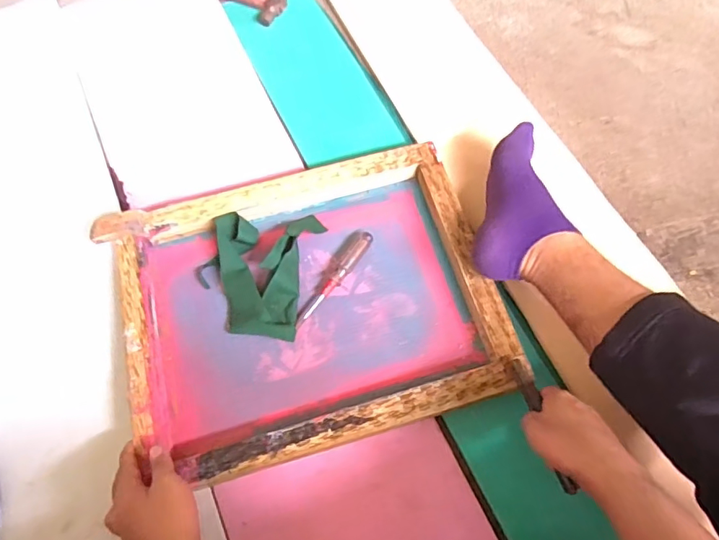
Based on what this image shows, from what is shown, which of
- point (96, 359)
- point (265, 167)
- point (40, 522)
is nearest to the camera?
point (40, 522)

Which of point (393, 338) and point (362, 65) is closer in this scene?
point (393, 338)

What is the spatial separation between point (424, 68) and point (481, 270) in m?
0.402

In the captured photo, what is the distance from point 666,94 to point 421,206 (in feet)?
1.523

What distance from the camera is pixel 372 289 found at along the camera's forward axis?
2.223 ft

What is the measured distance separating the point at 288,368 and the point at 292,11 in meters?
0.627

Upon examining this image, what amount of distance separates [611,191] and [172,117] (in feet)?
2.268

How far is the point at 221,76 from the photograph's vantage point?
2.754 ft

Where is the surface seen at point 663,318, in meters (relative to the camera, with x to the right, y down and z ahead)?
(0.295, 0.047, 0.487)

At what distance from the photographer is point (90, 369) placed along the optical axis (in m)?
0.642

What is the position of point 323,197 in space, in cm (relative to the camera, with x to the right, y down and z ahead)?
(-5.2, -10.4, 72.2)

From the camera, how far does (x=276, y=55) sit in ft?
2.774

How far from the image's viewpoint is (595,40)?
0.860 m

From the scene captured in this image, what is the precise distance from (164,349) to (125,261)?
130mm

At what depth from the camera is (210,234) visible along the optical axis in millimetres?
713

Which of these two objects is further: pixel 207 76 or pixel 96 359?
pixel 207 76

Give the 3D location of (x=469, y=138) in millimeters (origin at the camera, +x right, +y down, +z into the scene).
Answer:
(166, -199, 757)

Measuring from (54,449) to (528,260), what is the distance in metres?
0.611

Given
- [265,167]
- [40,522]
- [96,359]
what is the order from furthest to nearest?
[265,167] > [96,359] > [40,522]

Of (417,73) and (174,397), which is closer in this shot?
(174,397)

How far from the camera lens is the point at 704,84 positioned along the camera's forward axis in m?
0.825

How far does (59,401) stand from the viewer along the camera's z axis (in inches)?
24.70

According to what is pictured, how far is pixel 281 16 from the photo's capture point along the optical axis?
2.870 feet
